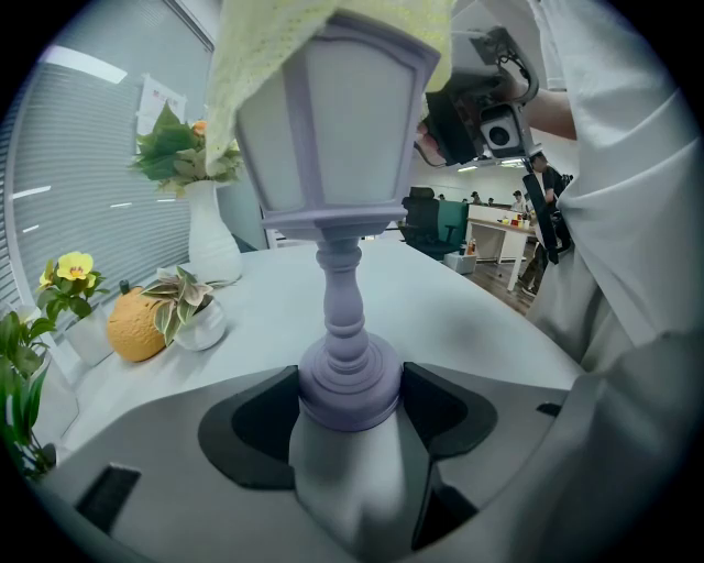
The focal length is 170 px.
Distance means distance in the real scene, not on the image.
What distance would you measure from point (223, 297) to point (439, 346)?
318mm

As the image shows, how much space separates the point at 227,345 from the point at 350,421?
0.478 ft

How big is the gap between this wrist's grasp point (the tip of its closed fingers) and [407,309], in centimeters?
10.6

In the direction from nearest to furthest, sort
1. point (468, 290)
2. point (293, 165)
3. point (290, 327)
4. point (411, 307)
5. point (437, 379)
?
point (293, 165) → point (437, 379) → point (290, 327) → point (411, 307) → point (468, 290)

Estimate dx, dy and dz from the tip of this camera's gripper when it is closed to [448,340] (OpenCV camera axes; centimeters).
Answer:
(8.5, 0.3, 3.4)

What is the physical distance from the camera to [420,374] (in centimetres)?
7.2

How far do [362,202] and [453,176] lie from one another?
5136 mm

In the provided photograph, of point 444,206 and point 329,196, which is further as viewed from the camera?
point 444,206

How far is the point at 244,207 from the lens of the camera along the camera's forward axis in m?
1.648

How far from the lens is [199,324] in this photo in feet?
0.390

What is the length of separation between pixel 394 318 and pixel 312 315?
0.313 feet

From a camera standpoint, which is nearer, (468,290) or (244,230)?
(468,290)

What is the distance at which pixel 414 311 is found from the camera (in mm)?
191

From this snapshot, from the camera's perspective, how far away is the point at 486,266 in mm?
2318

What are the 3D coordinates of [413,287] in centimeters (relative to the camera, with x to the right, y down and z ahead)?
(9.3, 0.7, 24.8)

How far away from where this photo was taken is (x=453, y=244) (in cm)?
209.0

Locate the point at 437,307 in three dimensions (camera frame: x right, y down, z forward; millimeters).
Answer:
(107, 31, 195)

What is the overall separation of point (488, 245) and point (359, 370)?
322.8 centimetres

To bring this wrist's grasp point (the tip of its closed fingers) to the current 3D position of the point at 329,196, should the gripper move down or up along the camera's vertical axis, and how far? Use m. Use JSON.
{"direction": "up", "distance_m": 0.075}

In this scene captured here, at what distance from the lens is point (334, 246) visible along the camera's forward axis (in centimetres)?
5.7

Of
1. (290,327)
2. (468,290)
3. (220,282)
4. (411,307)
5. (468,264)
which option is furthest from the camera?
(468,264)

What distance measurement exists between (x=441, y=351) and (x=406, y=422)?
0.074m

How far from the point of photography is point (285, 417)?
0.067m

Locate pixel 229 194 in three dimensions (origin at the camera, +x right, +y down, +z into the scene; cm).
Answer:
(-138.6, -100.2, 148.1)

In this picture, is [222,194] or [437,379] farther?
[222,194]

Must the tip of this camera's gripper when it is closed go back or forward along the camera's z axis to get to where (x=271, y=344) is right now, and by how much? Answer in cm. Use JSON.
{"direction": "forward", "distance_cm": 3.8}

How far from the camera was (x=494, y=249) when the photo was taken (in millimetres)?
2307
